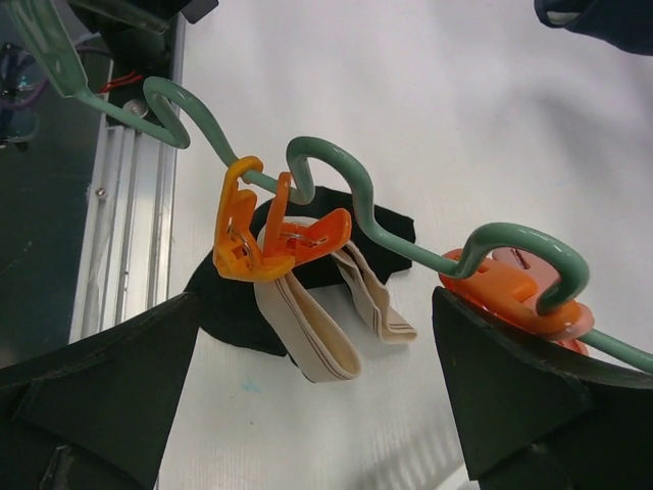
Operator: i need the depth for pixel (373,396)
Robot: Approximately 35.3 centimetres
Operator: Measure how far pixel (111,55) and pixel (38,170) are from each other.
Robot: Approximately 15.4 centimetres
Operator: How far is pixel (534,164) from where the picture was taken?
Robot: Approximately 43.7 centimetres
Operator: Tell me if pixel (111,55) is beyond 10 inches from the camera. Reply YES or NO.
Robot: YES
